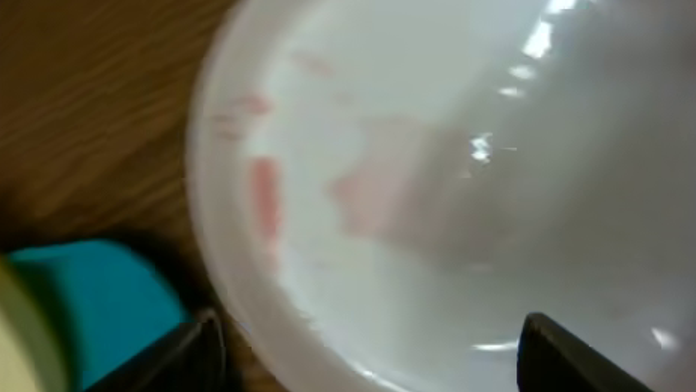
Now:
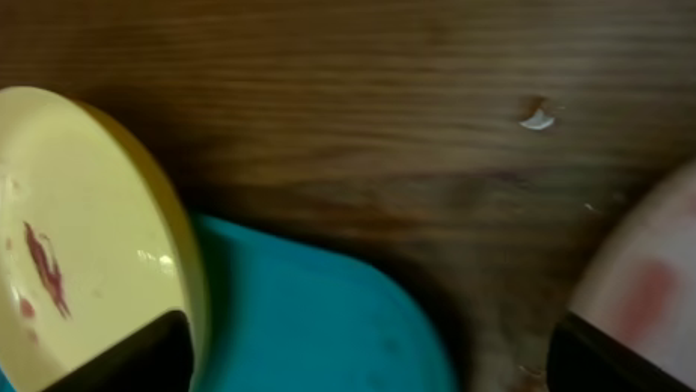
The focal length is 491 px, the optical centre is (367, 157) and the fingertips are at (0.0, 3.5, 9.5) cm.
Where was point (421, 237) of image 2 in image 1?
[143, 206]
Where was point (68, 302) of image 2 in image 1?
out of view
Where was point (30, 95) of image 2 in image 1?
out of view
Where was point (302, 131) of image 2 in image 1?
[52, 159]
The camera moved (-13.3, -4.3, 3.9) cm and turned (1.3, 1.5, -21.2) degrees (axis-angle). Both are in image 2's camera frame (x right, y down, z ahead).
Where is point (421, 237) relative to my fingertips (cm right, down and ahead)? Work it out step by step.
Match in image 1: (143, 206)
Lens distortion: small
With the camera's turn undone = (143, 206) rotated by (-1.3, -1.5, 21.2) degrees = (123, 130)
Shift in x = 123 - 421 = -298 px
Pixels from centre = 123 - 367 = -244 px
Depth = (focal length · move right - pixels from centre · move ahead) / shift = (491 · (-13.3) - (-244) · 3.9) / (-298) = (-6530.3 - (-951.6)) / (-298) = -5578.7 / (-298) = 18.7 cm
Right of the camera = (x - centre x) · depth / focal length = (421 - 367) · 18.7 / 491 = 2.1 cm
Down from the camera = (y - centre y) · depth / focal length = (237 - 157) · 18.7 / 491 = 3.0 cm
From the fingertips = (right, down, depth) - fingertips = (2.1, 3.0, 18.7) - (0.0, 3.5, 9.5) = (2.1, -0.5, 9.2) cm
Is that point where the fingertips would close? no
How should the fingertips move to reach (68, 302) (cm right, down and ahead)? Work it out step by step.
Match in image 1: out of view, so can't triangulate
Estimated depth ≈ 27.6 cm
Right of the camera ≈ -17.0 cm
Down from the camera ≈ 8.2 cm
From the fingertips = (right, down, depth) - fingertips = (-17.0, 8.2, 27.6) - (0.0, 3.5, 9.5) = (-17.0, 4.7, 18.1) cm
Is that point where the fingertips would close? no
